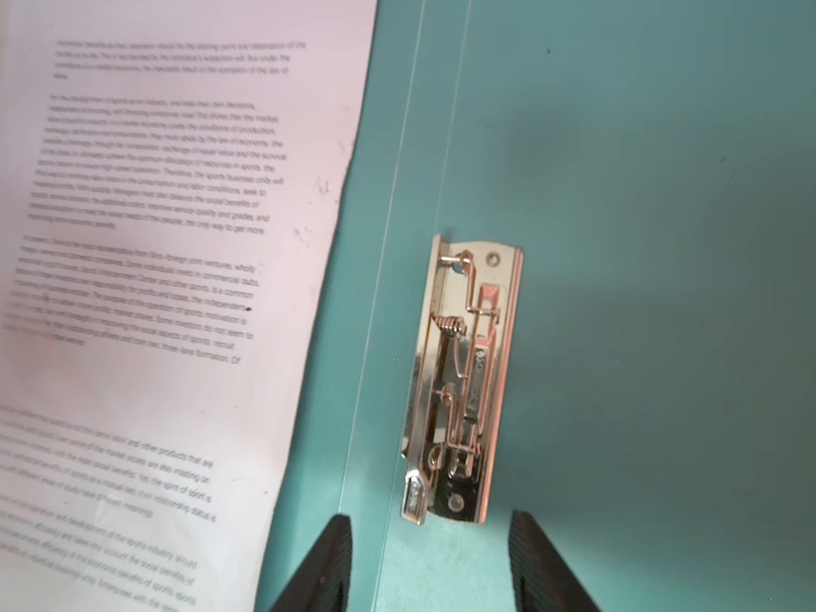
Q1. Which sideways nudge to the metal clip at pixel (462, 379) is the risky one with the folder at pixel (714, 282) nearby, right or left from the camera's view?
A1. right

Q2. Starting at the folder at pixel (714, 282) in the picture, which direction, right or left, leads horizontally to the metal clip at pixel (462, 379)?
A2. left

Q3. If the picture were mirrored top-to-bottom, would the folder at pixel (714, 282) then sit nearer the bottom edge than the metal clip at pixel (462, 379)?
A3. yes

